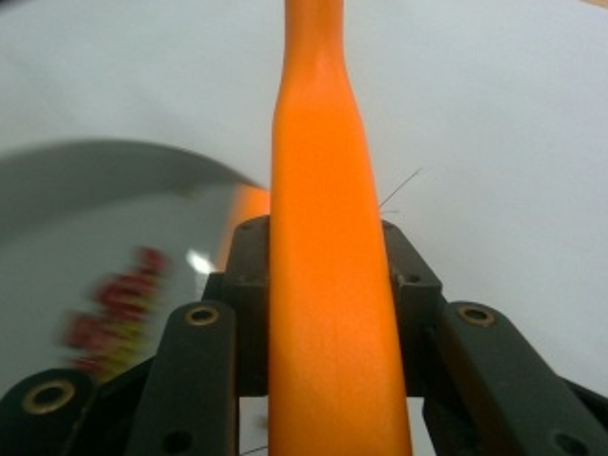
(1) Of the point at (238, 99) and the point at (206, 417), which lies nearer to the camera? Tell me briefly.
Solution: The point at (206, 417) is in front.
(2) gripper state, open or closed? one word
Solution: Closed
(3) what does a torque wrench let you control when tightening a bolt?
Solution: How much torque is applied
(4) Who is nearer to the camera, the pan at (18, 236) or the brush handle at (322, 190)? Tell me briefly.
Solution: The brush handle is closest.
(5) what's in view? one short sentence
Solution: An orange handle held in black gripper fingers, a grey round dish with small red and yellow pieces, and a white surface.
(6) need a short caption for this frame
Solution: Gripper holding an orange handle beside a grey dish
(7) How far off is the point at (428, 173) from whoever took this picture? Tell me briefly.
Solution: About 20.6 cm.
